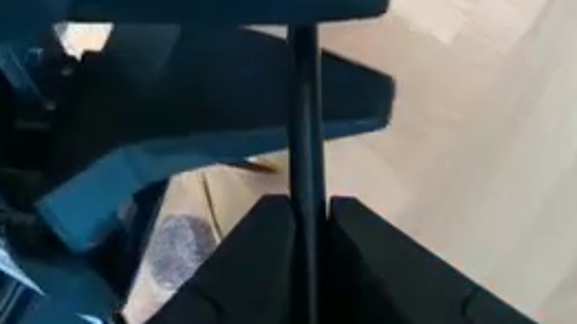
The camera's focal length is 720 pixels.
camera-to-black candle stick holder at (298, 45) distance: 4.4 in
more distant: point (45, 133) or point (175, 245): Point (175, 245)
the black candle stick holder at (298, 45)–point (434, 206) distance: 9.4 in
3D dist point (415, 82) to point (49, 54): 15.6 in
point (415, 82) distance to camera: 20.7 in
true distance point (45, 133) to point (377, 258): 4.0 in
